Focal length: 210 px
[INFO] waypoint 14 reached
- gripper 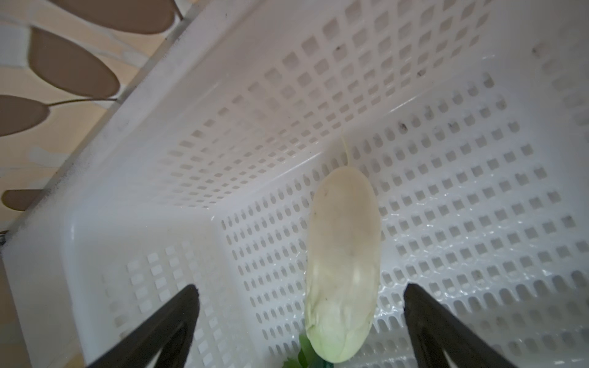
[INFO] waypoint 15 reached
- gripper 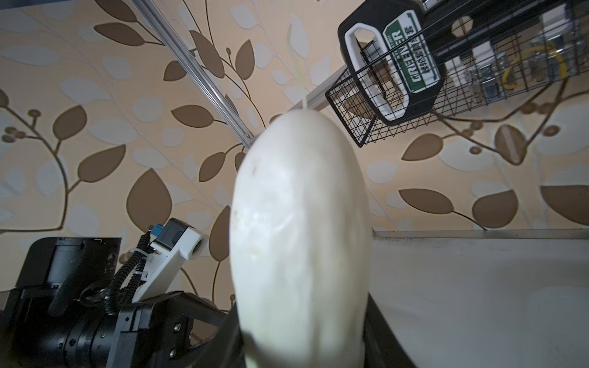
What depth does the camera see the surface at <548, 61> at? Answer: Roughly 16.2 centimeters
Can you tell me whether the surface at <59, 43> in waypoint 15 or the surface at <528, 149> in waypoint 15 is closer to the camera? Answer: The surface at <528, 149> in waypoint 15
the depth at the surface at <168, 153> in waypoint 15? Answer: Roughly 58.2 centimeters
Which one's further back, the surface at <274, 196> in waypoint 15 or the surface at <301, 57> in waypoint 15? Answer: The surface at <301, 57> in waypoint 15
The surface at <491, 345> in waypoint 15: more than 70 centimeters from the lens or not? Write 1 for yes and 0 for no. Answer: 0
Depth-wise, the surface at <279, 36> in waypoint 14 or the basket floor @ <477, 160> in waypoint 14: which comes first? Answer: The surface at <279, 36> in waypoint 14
